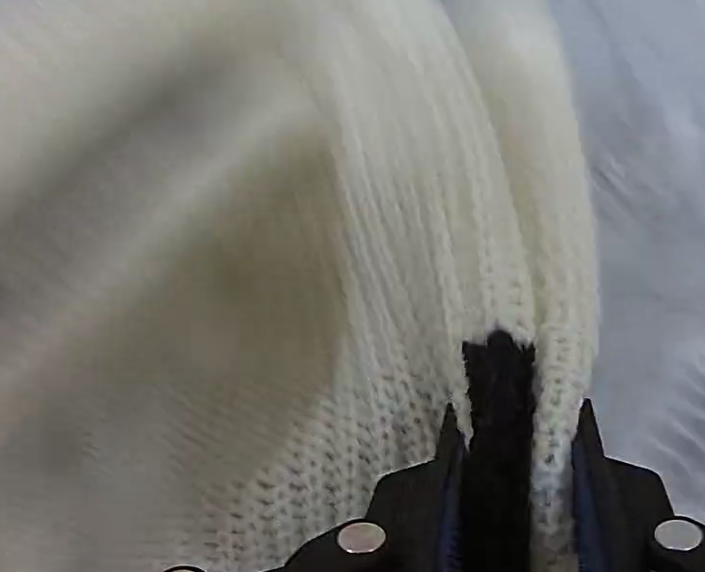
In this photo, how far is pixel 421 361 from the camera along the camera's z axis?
0.463ft

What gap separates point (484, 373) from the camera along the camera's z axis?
12.7 centimetres

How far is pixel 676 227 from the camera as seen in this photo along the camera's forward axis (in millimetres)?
194

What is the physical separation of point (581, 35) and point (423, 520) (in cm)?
22.1

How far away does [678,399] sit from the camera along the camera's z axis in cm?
17.6

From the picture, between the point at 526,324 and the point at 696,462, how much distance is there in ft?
0.312

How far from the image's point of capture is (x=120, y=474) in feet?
0.721

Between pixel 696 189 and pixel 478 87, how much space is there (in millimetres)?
100

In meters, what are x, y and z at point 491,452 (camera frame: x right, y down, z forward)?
(0.027, 0.034, 0.116)

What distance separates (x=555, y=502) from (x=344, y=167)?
0.107 meters

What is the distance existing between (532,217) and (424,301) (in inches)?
1.37

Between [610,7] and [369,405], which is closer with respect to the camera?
[369,405]

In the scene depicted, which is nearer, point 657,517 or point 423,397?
point 657,517

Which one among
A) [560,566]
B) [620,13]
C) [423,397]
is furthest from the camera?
[620,13]

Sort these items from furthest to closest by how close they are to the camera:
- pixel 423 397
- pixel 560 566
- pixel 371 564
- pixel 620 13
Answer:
pixel 620 13 → pixel 423 397 → pixel 560 566 → pixel 371 564

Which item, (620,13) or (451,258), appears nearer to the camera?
(451,258)

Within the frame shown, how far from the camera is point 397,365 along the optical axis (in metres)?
0.145

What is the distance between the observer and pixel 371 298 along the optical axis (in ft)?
0.513

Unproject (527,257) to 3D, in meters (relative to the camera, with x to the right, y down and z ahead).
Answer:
(0.042, -0.007, 0.140)

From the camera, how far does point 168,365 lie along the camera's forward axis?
0.222m

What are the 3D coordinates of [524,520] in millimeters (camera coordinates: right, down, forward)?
(32, 48, 110)

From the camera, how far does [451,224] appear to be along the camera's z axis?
0.149m

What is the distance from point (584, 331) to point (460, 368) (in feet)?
0.098
